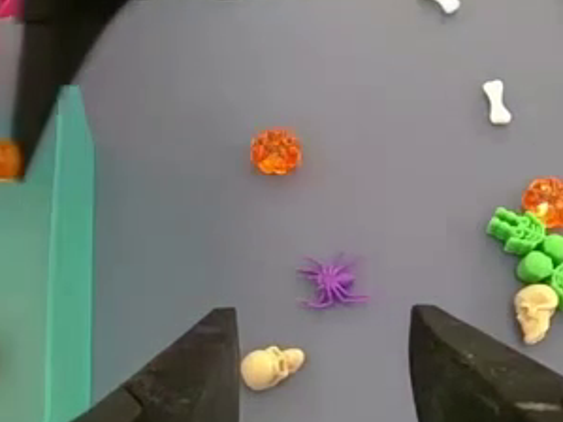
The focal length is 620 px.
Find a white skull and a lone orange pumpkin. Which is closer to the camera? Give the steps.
White skull: at (533, 311), depth: about 24.0 cm
Lone orange pumpkin: at (275, 149), depth: about 29.0 cm
Comparison: 24.0 < 29.0
Closer to the camera: white skull
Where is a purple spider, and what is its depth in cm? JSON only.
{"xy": [326, 281], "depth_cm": 25.7}
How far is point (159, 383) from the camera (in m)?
0.075
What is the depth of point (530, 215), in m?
0.266
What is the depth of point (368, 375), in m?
0.242
